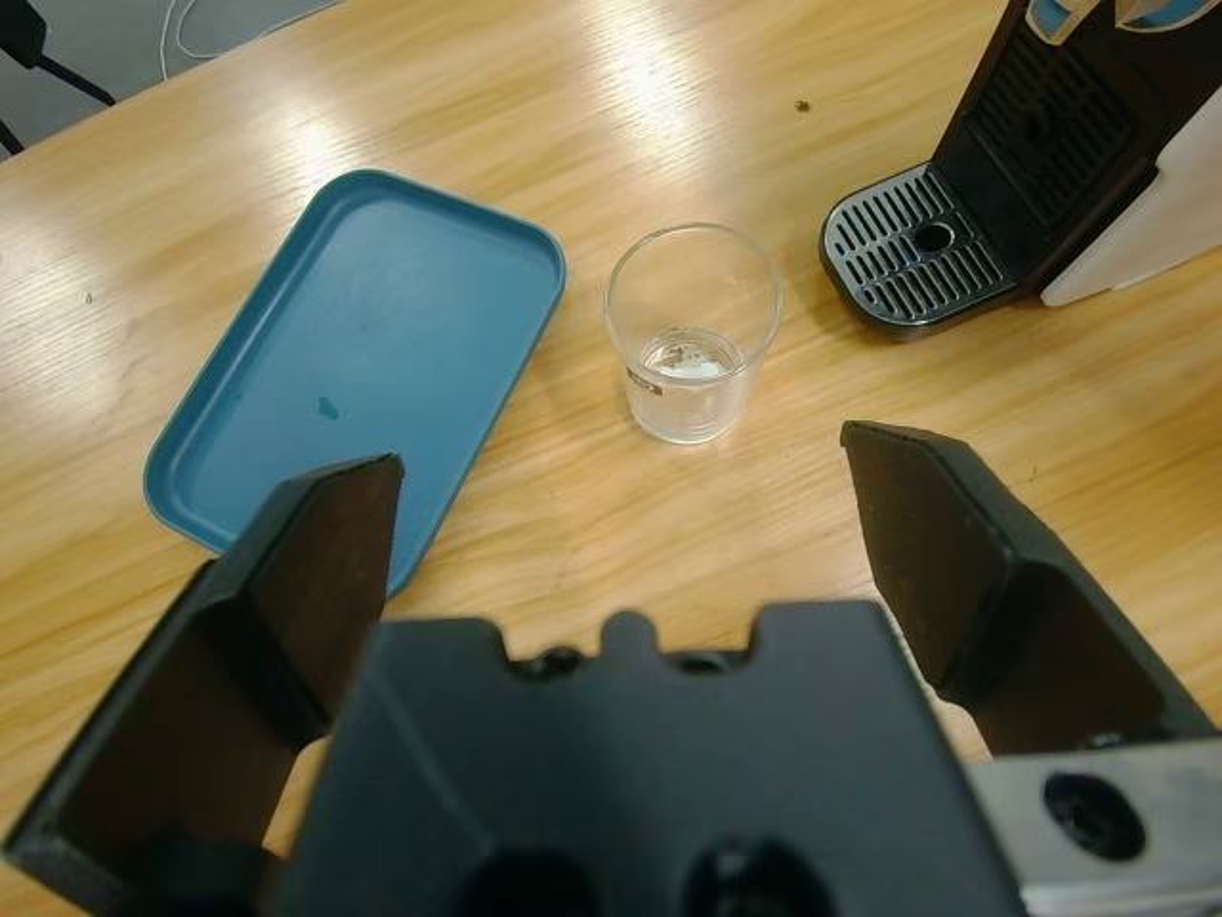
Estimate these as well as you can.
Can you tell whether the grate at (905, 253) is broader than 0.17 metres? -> No.
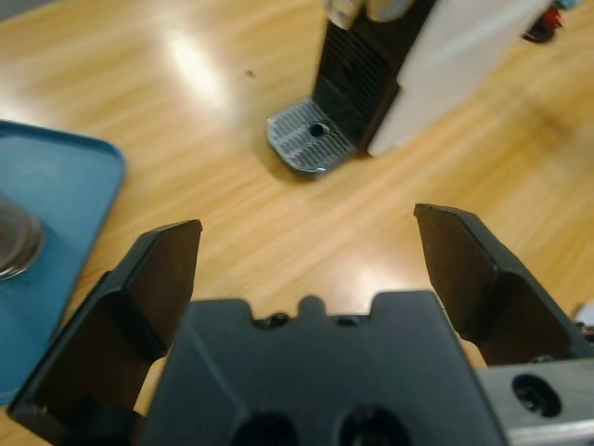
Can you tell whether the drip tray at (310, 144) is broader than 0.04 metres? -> Yes.
